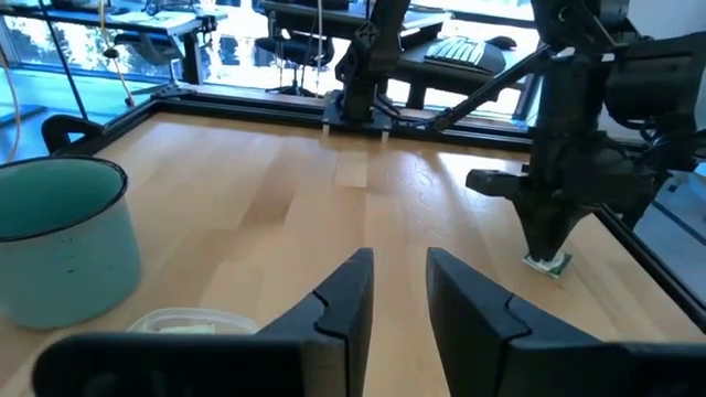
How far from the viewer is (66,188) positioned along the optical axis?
0.296 meters

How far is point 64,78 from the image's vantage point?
3.164m

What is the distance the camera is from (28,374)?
9.37 inches

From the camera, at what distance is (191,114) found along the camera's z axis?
2.142ft

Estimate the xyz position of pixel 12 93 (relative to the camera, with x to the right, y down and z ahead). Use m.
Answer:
(-2.356, -0.749, 2.428)

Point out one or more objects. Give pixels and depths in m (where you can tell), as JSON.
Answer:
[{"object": "tub", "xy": [189, 323]}, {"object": "mug", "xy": [61, 238], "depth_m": 0.231}]

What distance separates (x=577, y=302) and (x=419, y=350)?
17.9 cm

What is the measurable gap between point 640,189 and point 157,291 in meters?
0.422

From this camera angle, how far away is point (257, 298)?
31.3cm

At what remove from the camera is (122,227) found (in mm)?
274

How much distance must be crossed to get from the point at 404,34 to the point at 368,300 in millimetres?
1066

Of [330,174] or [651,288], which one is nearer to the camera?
[651,288]

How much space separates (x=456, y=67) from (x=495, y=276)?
0.678 metres

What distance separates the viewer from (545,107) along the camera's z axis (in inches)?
13.54

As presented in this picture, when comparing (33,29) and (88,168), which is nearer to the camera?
(88,168)

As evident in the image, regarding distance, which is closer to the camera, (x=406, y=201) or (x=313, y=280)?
(x=313, y=280)

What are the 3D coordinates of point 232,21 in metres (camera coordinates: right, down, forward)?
(-0.978, -1.425, 2.792)

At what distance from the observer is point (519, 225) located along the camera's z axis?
1.496 feet
